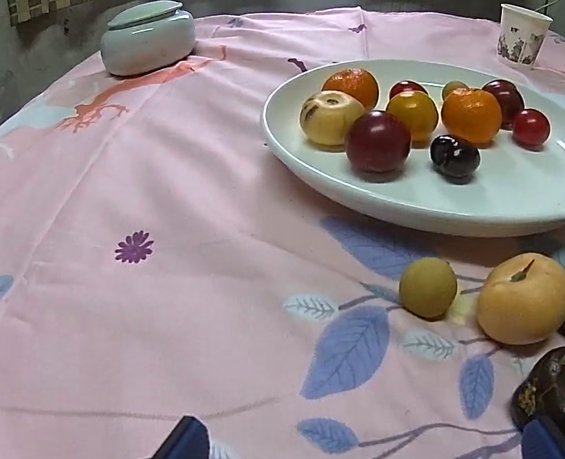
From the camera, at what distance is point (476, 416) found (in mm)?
135

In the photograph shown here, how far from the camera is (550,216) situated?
0.18 m

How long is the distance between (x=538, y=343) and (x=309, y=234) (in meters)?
0.13

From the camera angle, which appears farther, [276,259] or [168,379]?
[276,259]

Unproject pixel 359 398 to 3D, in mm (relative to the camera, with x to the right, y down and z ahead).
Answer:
(29, 64, 150)

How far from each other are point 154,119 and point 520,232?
0.33 m

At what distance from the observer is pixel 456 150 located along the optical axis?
0.801 ft

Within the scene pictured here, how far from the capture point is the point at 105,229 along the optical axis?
25.7 cm

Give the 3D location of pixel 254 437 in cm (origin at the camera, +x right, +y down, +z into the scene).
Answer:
(-1.2, 7.5, 14.2)

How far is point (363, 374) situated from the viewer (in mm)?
158

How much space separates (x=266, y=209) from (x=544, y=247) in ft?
0.54

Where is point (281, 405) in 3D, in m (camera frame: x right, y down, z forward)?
(-0.002, 0.066, 0.152)

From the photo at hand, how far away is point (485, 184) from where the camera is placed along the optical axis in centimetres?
25.2

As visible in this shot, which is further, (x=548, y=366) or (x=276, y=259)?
(x=276, y=259)

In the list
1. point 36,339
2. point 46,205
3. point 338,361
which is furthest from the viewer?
point 46,205

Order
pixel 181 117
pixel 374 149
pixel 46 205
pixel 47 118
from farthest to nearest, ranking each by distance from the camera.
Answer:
1. pixel 47 118
2. pixel 181 117
3. pixel 46 205
4. pixel 374 149

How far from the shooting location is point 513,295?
0.491 feet

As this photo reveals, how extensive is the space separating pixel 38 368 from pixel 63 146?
0.861 ft

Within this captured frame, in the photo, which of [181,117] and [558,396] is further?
[181,117]

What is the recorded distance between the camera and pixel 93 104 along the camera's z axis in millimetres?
458

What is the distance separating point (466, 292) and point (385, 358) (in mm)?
58

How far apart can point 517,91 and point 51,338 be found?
37.1cm

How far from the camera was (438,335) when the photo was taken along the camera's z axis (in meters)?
0.17
